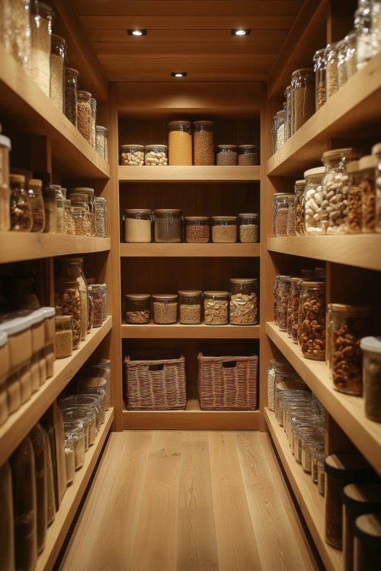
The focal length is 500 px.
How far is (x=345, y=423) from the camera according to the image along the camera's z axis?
1.30 meters

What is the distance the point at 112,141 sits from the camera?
289 centimetres

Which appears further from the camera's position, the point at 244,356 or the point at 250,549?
the point at 244,356

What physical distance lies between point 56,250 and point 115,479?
132cm

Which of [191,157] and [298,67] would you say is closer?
[298,67]

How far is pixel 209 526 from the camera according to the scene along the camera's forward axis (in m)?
2.01

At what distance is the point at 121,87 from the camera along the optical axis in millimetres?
2865

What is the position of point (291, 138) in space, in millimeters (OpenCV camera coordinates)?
(421, -613, 2088)

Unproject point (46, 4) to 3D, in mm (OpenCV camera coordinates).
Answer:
(-472, -921, 1642)

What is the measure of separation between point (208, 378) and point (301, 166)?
134 cm

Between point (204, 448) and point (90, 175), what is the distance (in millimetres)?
1640

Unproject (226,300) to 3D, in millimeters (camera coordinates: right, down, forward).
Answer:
(220, 89, 3031)

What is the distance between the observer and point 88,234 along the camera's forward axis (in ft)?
7.56

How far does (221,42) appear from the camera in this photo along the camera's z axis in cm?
231

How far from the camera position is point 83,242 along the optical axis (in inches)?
80.2

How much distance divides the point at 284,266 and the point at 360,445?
1.86 metres

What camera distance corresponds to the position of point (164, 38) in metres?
2.26

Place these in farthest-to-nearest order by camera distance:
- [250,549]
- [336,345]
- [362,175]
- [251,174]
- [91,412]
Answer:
[251,174], [91,412], [250,549], [336,345], [362,175]

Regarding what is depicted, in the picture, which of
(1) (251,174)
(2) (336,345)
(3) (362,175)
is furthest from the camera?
(1) (251,174)

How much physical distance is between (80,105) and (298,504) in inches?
77.5

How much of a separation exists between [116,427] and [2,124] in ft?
6.47

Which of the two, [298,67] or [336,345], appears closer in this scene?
[336,345]

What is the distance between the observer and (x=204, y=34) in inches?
87.4
